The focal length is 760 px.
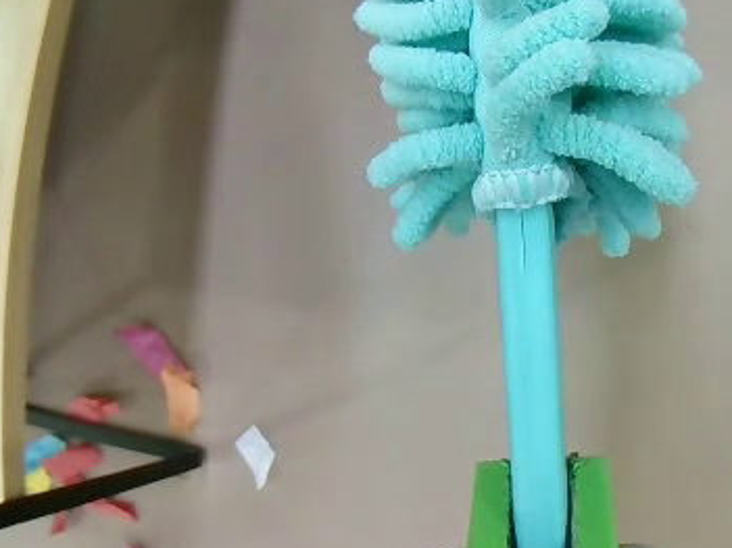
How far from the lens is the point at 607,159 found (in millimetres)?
118

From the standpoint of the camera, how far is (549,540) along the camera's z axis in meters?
0.123

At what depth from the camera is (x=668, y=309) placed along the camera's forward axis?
1.139ft

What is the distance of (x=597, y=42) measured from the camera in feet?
0.387

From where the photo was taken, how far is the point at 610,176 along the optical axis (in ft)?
0.413

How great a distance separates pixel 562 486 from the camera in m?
0.125

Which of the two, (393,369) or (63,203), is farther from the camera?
(63,203)

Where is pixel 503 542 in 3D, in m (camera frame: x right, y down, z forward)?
(0.022, 0.046, 0.122)

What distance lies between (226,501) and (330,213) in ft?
0.578

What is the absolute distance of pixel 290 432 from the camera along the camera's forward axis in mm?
413

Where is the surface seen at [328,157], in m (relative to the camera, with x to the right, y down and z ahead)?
(-0.021, -0.064, 0.413)

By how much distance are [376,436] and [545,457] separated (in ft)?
0.909

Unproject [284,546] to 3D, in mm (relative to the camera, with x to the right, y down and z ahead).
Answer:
(-50, 154, 411)

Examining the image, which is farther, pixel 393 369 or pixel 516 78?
pixel 393 369

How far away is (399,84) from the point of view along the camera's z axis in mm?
128

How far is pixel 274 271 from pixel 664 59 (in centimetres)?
32.2

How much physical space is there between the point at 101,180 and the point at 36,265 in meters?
0.077

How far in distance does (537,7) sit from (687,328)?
0.271m

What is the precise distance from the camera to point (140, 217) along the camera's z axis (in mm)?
455

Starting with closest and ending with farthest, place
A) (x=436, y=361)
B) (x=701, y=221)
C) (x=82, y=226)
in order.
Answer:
(x=701, y=221)
(x=436, y=361)
(x=82, y=226)

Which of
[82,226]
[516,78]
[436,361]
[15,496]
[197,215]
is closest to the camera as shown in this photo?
[516,78]

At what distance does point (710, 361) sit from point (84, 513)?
0.393 meters
